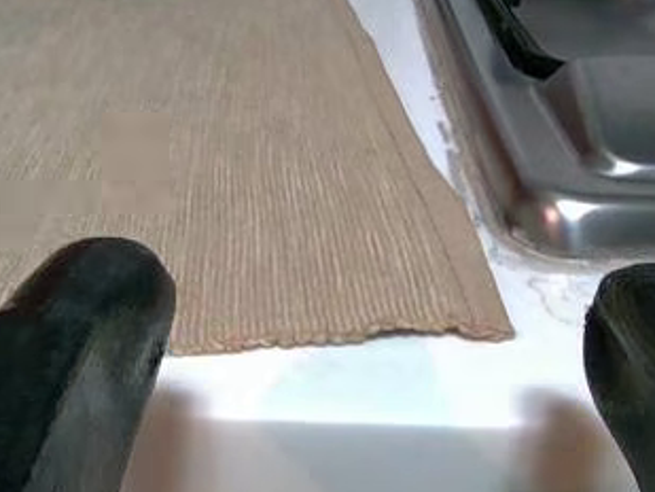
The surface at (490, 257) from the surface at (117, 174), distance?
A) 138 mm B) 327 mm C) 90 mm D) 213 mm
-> C)
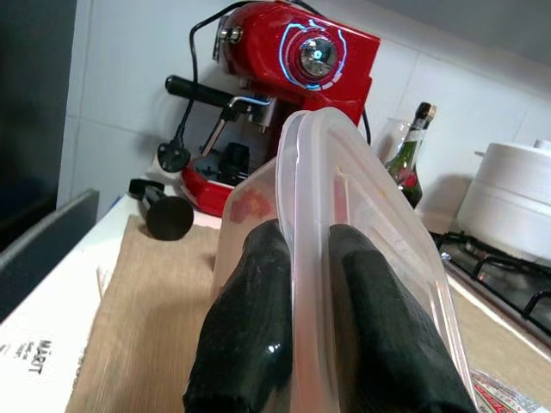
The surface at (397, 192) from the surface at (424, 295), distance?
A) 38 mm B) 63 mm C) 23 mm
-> B)
